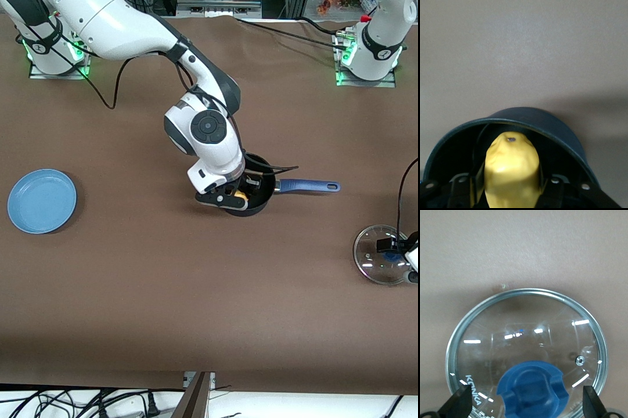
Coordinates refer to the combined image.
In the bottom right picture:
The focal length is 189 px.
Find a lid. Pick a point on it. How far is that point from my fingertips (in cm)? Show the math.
Where the fingertips would meet: at (528, 389), depth ≈ 16.4 cm
Lid: at (528, 344), depth ≈ 20.1 cm
Forward = object depth − fingertip depth = 20.1 − 16.4 = 3.7 cm
Right of the fingertips ≈ -0.2 cm
Down from the fingertips ≈ -3.4 cm
Distance = √(forward² + right² + down²) = √(3.7² + (-0.2)² + (-3.4)²) = 5.0 cm
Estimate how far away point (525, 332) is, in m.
0.198
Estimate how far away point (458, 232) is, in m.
0.172
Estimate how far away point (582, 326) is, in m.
0.204
